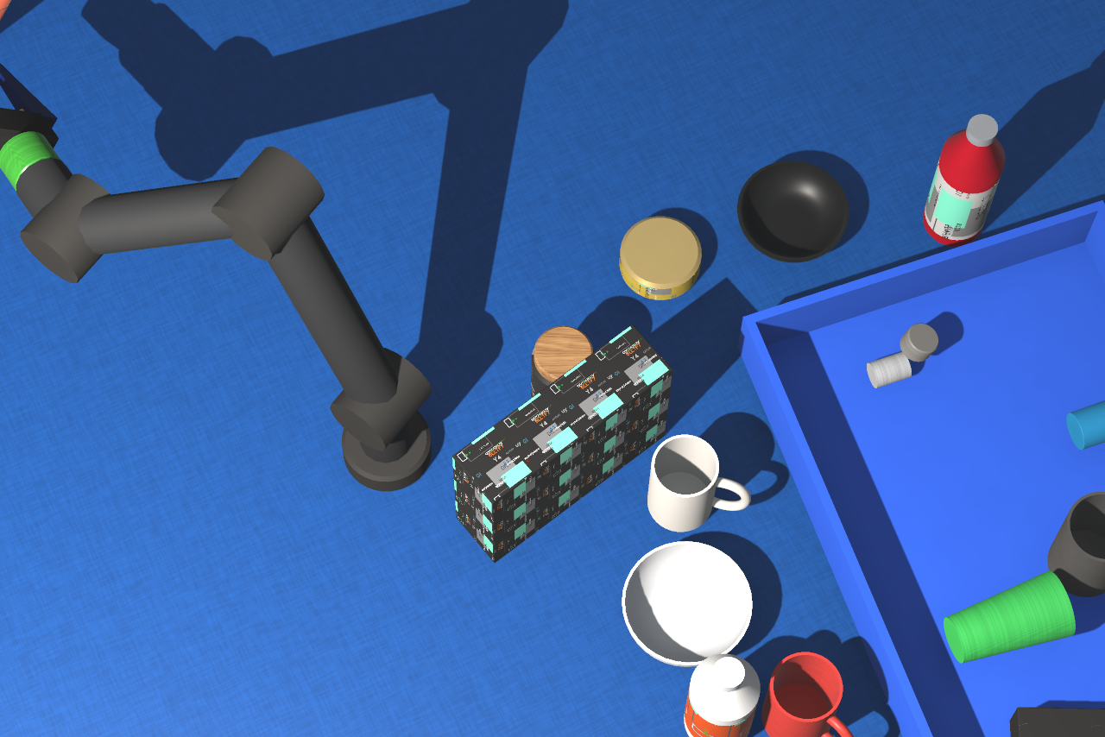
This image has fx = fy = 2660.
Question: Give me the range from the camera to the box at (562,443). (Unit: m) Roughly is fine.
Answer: Approx. 2.5 m

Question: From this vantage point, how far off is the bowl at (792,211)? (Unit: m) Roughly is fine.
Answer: Approx. 2.8 m

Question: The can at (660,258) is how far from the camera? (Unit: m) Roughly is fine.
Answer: Approx. 2.8 m

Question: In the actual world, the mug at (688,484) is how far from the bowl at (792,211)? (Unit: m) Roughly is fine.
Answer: Approx. 0.3 m

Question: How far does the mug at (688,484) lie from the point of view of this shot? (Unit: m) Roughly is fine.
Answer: Approx. 2.7 m

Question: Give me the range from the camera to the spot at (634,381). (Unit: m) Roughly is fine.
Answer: Approx. 2.6 m

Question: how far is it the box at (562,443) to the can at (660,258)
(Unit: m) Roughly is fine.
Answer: Approx. 0.3 m

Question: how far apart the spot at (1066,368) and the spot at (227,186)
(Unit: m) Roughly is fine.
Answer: Approx. 0.9 m

